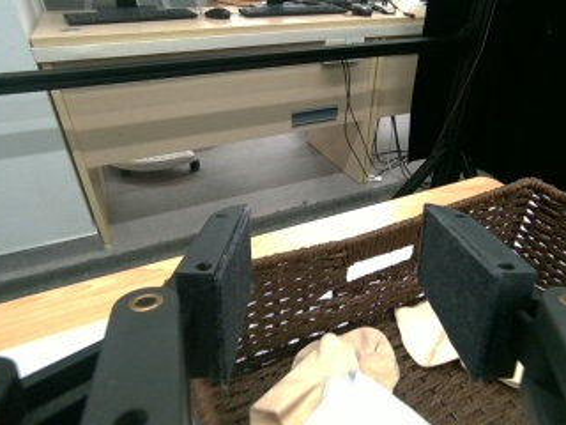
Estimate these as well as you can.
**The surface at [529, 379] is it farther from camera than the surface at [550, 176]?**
no

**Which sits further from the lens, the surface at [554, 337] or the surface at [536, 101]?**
the surface at [536, 101]

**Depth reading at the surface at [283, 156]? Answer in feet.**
7.1 ft

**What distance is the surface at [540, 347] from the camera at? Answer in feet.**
0.2 ft

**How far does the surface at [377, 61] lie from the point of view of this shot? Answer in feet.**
5.3 ft

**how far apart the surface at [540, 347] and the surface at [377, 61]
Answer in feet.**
5.7 ft

